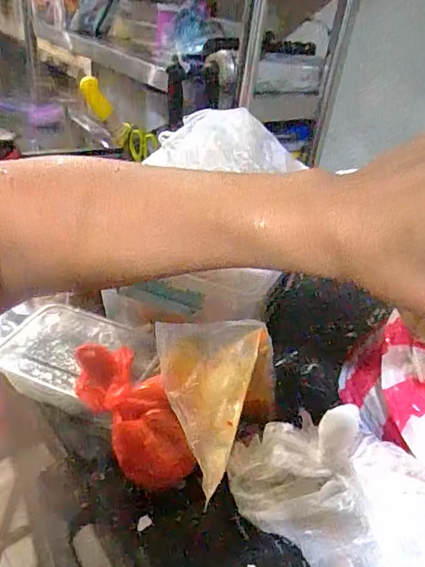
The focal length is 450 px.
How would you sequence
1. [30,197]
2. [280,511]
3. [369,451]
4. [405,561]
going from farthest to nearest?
[369,451], [280,511], [405,561], [30,197]

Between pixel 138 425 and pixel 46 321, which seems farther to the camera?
pixel 46 321

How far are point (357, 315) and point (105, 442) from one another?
0.333 meters

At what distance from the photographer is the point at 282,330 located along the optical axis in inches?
23.09

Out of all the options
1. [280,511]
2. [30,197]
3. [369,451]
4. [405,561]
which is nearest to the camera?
[30,197]

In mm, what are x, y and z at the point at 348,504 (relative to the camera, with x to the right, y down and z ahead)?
(98, 159, 324)

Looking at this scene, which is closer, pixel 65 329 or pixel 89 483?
pixel 89 483

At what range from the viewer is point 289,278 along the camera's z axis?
557 mm

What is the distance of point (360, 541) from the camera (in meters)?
0.313

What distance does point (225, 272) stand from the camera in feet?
1.815

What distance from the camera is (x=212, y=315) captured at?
1.954 ft

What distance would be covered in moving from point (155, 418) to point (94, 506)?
0.403 feet

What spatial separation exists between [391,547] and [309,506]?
59 mm

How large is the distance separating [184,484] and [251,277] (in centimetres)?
25.2

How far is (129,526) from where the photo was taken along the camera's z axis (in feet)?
1.378

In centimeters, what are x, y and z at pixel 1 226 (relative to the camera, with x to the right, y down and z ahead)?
(-11.4, -3.1, 24.3)

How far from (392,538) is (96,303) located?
42.3cm

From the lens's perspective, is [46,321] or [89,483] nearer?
[89,483]

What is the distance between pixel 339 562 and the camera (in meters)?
0.335

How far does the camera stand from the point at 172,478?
1.374ft

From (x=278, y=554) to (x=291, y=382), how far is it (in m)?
0.238

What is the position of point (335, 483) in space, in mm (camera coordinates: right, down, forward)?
(93, 152, 343)

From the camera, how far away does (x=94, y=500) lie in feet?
1.469
